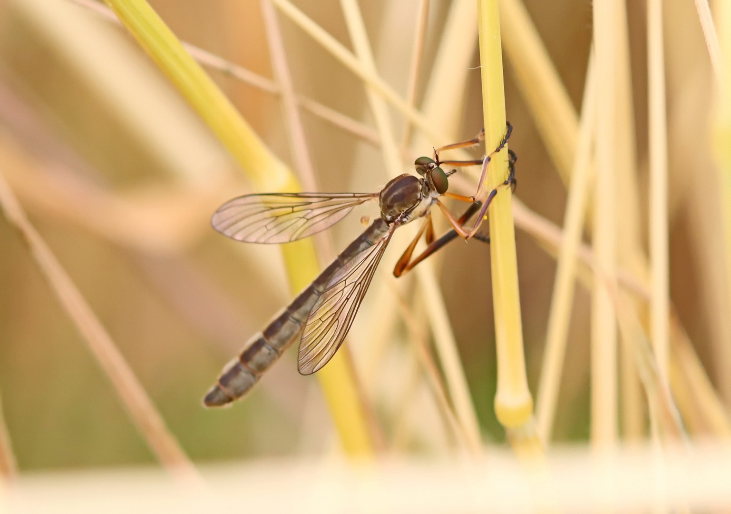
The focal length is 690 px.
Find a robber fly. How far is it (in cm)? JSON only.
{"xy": [348, 268], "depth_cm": 2.6}
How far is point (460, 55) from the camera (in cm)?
2.8
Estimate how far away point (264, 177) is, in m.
0.02
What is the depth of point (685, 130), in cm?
3.4
